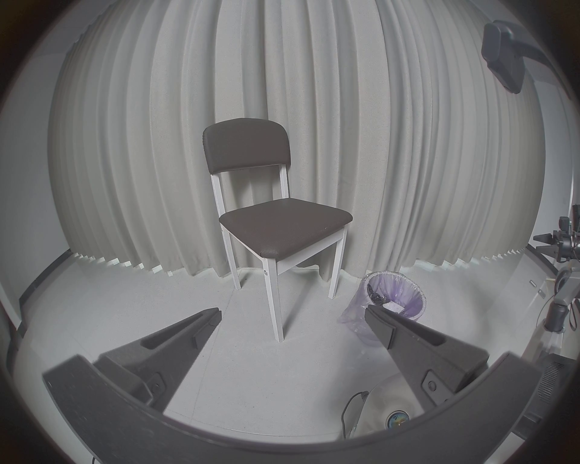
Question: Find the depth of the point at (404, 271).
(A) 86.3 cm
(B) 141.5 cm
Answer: (A) 86.3 cm

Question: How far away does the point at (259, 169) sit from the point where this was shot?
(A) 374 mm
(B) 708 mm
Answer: (B) 708 mm

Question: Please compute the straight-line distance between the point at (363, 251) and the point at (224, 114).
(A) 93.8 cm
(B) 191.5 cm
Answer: (A) 93.8 cm

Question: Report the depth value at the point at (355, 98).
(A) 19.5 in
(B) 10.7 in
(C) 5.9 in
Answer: (A) 19.5 in

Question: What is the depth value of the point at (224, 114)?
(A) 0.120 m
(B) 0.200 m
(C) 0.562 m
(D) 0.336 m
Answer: (C) 0.562 m

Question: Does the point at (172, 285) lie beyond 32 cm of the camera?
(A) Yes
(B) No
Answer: (A) Yes

